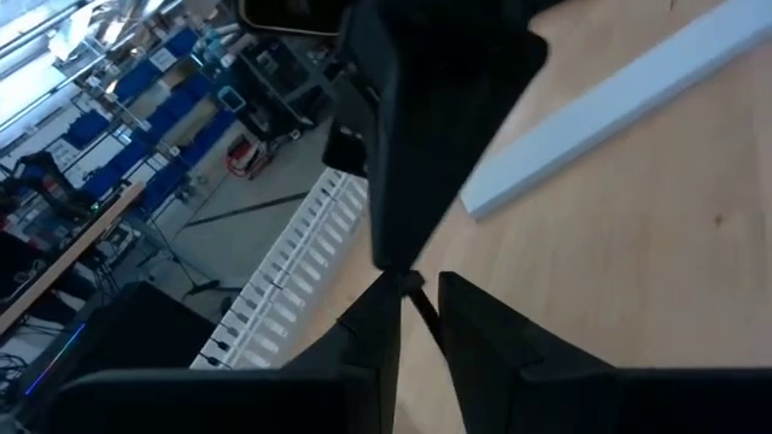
[request] Find the left/right offset of the strip at (x=732, y=28) relative to the tips of the gripper.
[reply] Right 211 mm.
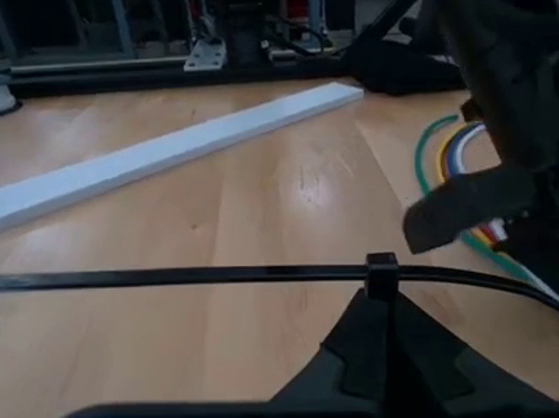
[request] Find the left/right offset of the strip at (x=4, y=206) relative to the tips of the gripper.
[reply] Left 251 mm.
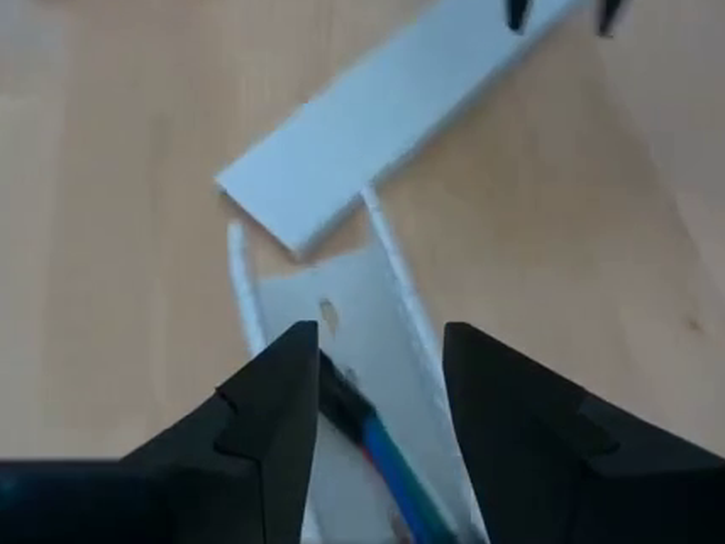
[request] Find the left/right offset of the wide white strip at (x=356, y=133) relative to the tips of the gripper.
[reply] Left 3 mm.
